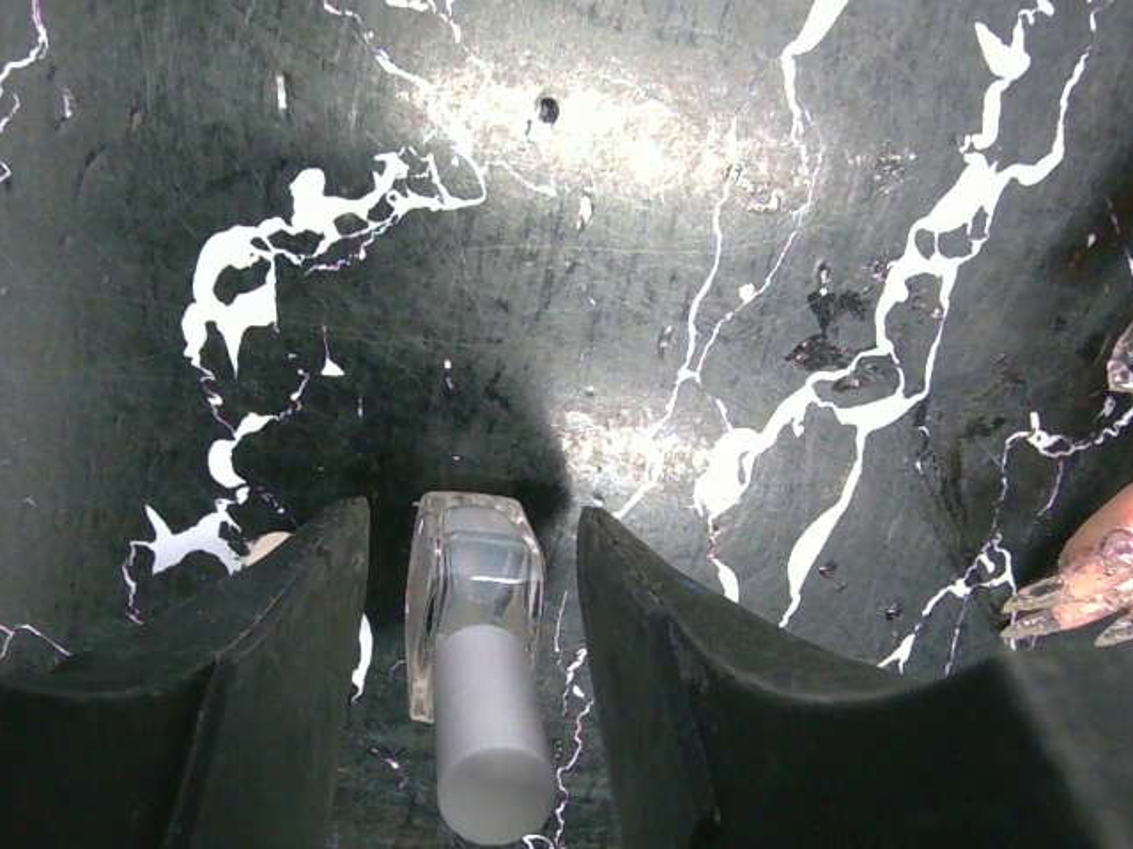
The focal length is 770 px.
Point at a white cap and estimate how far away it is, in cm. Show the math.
Pixel: (496, 773)
Edge pixels: (438, 737), (544, 732)
Apparent span = √((544 - 438)² + (737 - 732)²) = 106 px
True span ≈ 1.4 cm
Distance = focal length × true span / apparent span = 770 × 1.4 / 106 = 10.2 cm
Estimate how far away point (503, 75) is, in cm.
13.5
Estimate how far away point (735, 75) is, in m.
0.14
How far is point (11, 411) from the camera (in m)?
0.14
